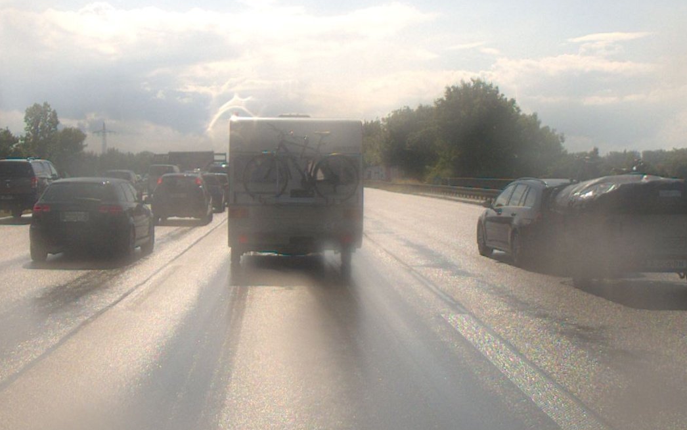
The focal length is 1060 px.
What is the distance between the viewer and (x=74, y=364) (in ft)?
27.2

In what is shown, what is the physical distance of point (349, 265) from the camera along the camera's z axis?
16.7 meters

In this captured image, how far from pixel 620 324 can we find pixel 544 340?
4.41 ft

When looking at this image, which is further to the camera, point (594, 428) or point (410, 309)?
point (410, 309)

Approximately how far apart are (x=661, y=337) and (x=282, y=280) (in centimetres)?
708

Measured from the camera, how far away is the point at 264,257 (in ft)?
54.3

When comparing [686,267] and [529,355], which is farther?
[686,267]

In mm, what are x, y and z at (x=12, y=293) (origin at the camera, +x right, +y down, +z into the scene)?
(-4095, 933, 12913)

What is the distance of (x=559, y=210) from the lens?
640 inches

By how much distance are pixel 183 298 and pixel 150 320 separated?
2.13 m

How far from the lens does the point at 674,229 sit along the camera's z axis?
13.4 meters

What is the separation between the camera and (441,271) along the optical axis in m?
17.0

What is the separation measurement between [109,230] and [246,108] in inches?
126

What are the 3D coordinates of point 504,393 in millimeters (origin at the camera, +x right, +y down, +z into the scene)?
(1129, 1192, 7636)

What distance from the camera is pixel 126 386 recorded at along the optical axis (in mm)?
7505

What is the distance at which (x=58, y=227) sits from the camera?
55.5ft

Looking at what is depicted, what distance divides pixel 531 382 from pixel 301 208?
881 cm

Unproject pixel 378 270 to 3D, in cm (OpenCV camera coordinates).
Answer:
(55, 82, 1677)

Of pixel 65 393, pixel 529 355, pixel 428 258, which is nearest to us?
pixel 65 393

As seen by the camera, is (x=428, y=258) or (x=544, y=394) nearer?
(x=544, y=394)

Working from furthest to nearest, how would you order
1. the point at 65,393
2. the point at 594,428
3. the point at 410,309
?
the point at 410,309
the point at 65,393
the point at 594,428

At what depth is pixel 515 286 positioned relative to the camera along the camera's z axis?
48.0ft

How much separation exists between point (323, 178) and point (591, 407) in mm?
9352
